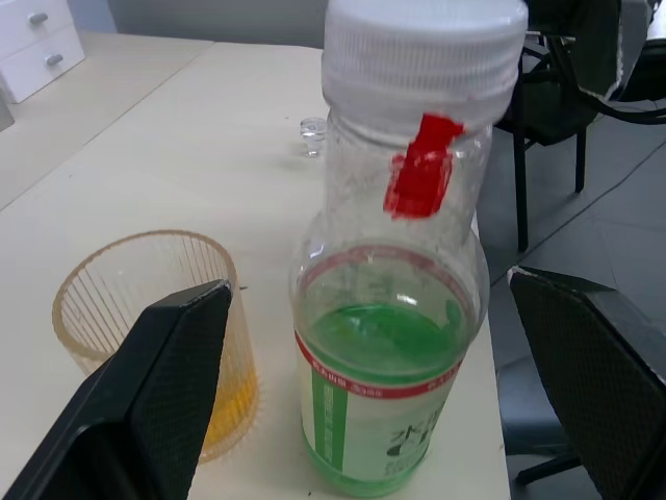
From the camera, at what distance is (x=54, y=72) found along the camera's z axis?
539 millimetres

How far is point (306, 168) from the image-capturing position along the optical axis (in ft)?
1.293

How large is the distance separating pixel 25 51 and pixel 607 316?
25.04 inches

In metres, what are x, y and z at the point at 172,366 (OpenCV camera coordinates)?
(-0.025, 0.019, 0.066)

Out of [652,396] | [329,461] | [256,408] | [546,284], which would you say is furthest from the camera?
[256,408]

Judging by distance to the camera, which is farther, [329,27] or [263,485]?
[263,485]

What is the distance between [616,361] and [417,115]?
2.06 inches

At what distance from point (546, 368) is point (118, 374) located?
8.2cm

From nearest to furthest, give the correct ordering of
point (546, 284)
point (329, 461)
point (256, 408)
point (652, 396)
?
point (652, 396), point (546, 284), point (329, 461), point (256, 408)

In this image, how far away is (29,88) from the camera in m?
0.500

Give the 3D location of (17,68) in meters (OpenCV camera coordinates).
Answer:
(-0.363, -0.210, 0.481)

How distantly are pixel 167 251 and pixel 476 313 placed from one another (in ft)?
0.445

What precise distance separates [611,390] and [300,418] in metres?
0.177

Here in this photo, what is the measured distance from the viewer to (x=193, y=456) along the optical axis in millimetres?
72

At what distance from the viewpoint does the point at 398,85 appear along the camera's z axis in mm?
69

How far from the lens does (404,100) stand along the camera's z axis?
71 mm

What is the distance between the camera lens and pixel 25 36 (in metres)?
0.490

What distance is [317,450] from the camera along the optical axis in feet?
0.572

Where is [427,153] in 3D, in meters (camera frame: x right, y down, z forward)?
(0.019, -0.018, 0.079)

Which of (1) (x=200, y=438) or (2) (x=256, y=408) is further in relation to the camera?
(2) (x=256, y=408)

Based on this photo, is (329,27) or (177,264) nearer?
(329,27)

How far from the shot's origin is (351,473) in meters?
0.171

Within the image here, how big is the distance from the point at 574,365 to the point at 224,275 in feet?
0.446
